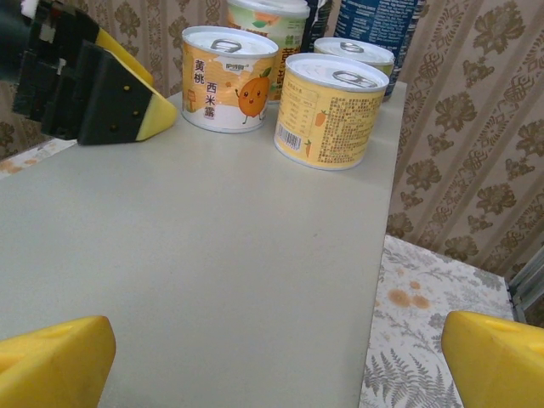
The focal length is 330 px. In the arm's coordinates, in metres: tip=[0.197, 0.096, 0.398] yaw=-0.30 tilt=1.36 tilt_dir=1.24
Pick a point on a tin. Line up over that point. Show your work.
Tin: at (227, 61)
Spot straight below the gripper: (261, 392)
Offset right in the picture ~ -0.036 m
Offset up in the picture ~ 0.196 m
Picture right, in the arm's axes = (cos(yaw), sin(yaw)) = (cos(-0.30), sin(-0.30)) = (0.955, -0.296)
Picture up, in the arm's axes = (-sin(yaw), cos(yaw)) = (0.296, 0.955)
Move = offset right * picture right + offset up * picture up = -0.036 * (0.955, -0.296) + 0.196 * (0.296, 0.955) = (0.024, 0.198) m
Target = tip + move = (0.197, 0.096) + (0.024, 0.198) = (0.221, 0.294) m
Distance to move = sqrt(0.024**2 + 0.198**2) = 0.199 m
Already lined up (within 0.02 m)? 0.199 >= 0.02, so no
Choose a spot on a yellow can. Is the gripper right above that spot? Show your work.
Yellow can: at (333, 93)
Spot straight below the gripper: (261, 392)
Offset right in the picture ~ 0.036 m
Offset up in the picture ~ 0.158 m
Picture right, in the arm's axes = (cos(yaw), sin(yaw)) = (cos(-0.30), sin(-0.30)) = (0.955, -0.296)
Picture up, in the arm's axes = (-sin(yaw), cos(yaw)) = (0.296, 0.955)
Move = offset right * picture right + offset up * picture up = 0.036 * (0.955, -0.296) + 0.158 * (0.296, 0.955) = (0.081, 0.140) m
Target = tip + move = (0.197, 0.096) + (0.081, 0.140) = (0.278, 0.236) m
Distance to move = sqrt(0.081**2 + 0.140**2) = 0.162 m
Lined up (within 0.02 m)? 0.162 >= 0.02, so no
